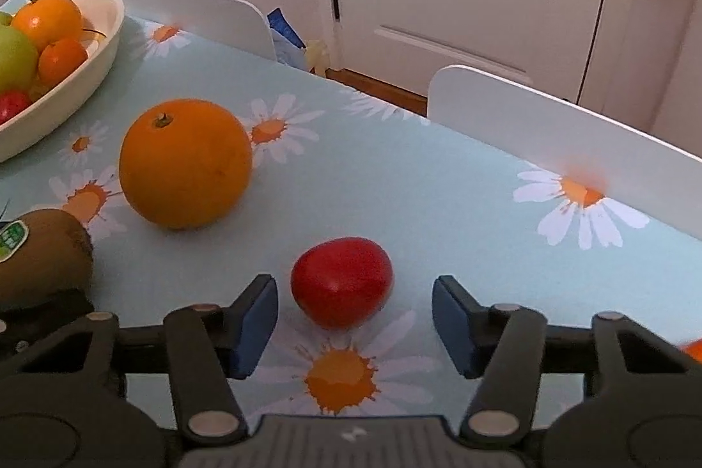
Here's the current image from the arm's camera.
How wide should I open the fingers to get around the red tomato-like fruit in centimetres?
Best guess: 3.5 centimetres.
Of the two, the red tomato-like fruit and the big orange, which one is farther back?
My answer is the big orange.
